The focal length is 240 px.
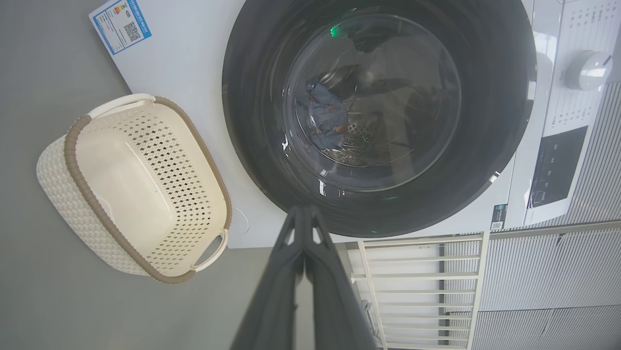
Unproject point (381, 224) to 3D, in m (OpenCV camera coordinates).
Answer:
(0.133, 0.105, 0.444)

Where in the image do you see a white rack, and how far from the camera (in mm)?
[417,287], 1617 mm

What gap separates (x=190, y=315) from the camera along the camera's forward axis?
50.6 cm

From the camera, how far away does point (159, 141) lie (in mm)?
445

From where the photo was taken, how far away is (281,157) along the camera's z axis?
0.43 metres

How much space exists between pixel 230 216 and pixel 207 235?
0.187 ft

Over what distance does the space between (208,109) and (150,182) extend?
0.20 metres

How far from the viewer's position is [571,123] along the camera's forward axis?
0.35 metres

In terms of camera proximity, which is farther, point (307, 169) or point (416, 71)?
point (307, 169)

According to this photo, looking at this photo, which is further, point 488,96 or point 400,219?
point 400,219

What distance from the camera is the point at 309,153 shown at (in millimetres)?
469

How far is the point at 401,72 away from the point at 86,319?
0.61 m

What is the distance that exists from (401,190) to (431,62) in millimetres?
214

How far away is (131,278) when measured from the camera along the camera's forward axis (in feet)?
1.33

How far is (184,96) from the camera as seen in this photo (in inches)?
17.02

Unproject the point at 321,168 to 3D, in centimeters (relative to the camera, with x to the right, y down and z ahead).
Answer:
(2.2, -0.1, 47.8)

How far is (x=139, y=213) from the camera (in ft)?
1.47
